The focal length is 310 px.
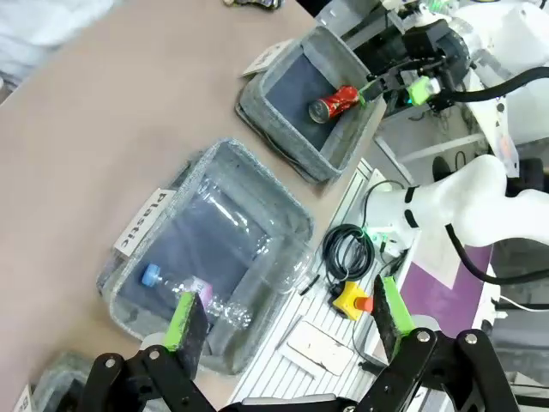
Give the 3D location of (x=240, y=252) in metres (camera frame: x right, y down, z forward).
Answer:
(-0.052, 0.065, 0.473)

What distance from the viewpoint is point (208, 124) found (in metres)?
0.467

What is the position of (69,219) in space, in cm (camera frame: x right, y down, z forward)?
(-30.9, 1.3, 40.0)

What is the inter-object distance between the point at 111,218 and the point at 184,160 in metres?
0.141

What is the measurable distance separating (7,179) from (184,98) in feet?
1.076

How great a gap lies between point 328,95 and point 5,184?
58.7 centimetres

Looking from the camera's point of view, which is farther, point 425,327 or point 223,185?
point 223,185

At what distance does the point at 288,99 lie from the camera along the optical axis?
1.679 feet

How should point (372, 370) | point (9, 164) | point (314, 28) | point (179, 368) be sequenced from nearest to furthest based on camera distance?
point (179, 368), point (9, 164), point (314, 28), point (372, 370)

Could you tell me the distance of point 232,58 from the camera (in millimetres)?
481

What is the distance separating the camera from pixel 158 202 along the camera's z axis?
418 millimetres

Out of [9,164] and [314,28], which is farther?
[314,28]

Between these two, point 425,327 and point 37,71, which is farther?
point 37,71

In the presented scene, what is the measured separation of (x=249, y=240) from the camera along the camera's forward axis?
1.564ft

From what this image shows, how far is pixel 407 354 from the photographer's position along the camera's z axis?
0.084 m

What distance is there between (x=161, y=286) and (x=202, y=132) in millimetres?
241

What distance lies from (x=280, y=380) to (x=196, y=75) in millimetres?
618

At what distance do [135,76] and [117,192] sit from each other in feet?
0.616

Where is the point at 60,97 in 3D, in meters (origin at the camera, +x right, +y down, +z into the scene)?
(-0.345, -0.182, 0.395)

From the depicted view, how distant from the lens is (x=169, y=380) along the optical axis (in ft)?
0.269

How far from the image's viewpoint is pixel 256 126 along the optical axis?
1.590ft

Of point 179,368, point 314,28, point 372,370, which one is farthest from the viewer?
point 372,370

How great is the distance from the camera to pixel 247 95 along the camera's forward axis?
0.455m
